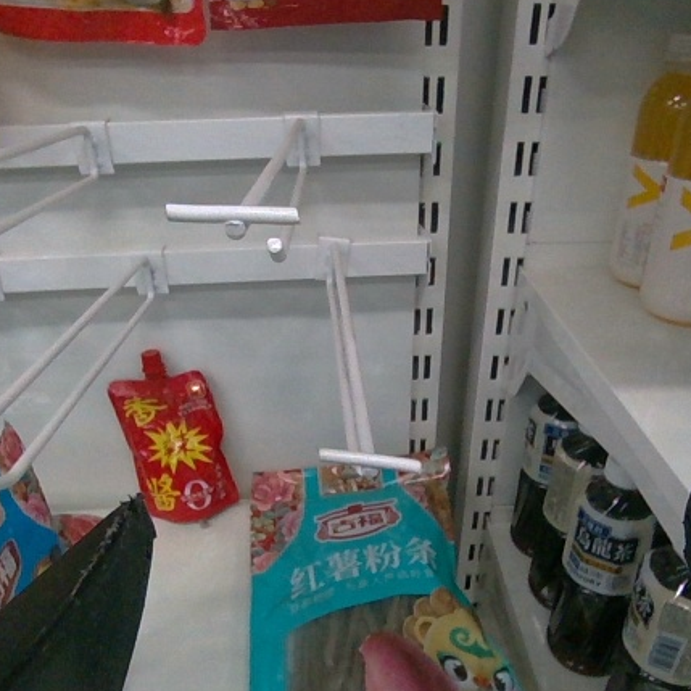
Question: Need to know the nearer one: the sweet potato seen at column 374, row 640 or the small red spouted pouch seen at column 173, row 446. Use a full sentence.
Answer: Comparing how far the sweet potato seen at column 374, row 640 and the small red spouted pouch seen at column 173, row 446 are from the camera, the nearer is the sweet potato.

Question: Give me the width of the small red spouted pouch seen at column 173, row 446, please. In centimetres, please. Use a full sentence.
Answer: The breadth of the small red spouted pouch seen at column 173, row 446 is about 9.0cm.

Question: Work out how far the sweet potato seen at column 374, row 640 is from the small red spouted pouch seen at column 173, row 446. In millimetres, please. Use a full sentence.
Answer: The segment joining the sweet potato seen at column 374, row 640 and the small red spouted pouch seen at column 173, row 446 has a length of 266mm.

